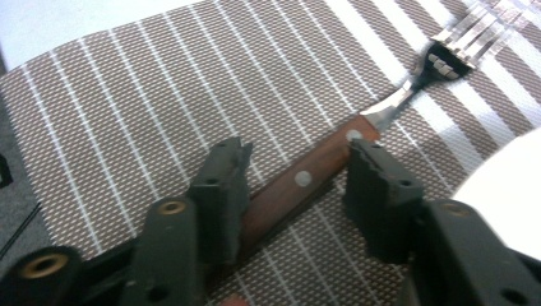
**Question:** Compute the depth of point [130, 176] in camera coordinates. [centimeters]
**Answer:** The camera is 10.7 cm from point [130, 176].

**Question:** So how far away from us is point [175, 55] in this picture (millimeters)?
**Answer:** About 125 mm.

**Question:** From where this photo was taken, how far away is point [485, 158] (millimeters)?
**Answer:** 118 mm or so.

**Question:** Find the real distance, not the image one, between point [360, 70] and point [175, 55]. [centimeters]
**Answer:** It's about 8.5 cm.

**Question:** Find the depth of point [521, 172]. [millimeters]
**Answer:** Roughly 81 mm.

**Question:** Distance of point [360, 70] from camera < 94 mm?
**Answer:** no

